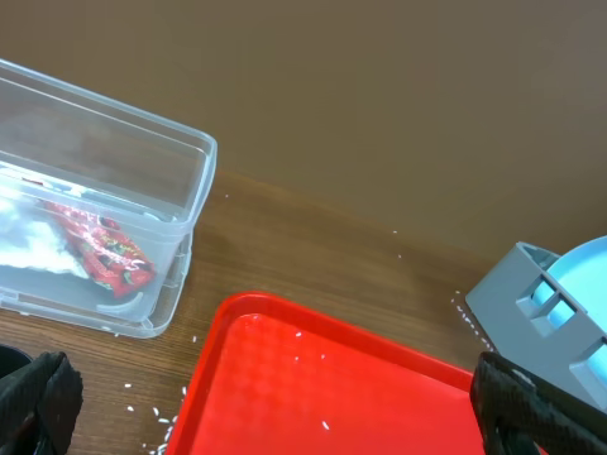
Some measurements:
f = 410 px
Prompt: What depth would a depth sensor at the camera report for point (x=343, y=432), in inches?
Response: The distance from the camera to point (x=343, y=432) is 11.8 in.

Prompt: What depth would a depth sensor at the camera report for point (x=359, y=97), in inches?
Response: The distance from the camera to point (x=359, y=97) is 22.4 in.

Prompt: What depth would a depth sensor at the camera report for point (x=216, y=285), in inches?
Response: The distance from the camera to point (x=216, y=285) is 15.0 in.

Prompt: What depth would a depth sensor at the camera report for point (x=381, y=60), in inches?
Response: The distance from the camera to point (x=381, y=60) is 21.6 in.

Prompt: What depth would a depth sensor at the camera report for point (x=51, y=85), in inches?
Response: The distance from the camera to point (x=51, y=85) is 14.0 in.

Prompt: What depth would a depth sensor at the camera report for point (x=592, y=149), in inches?
Response: The distance from the camera to point (x=592, y=149) is 25.4 in.

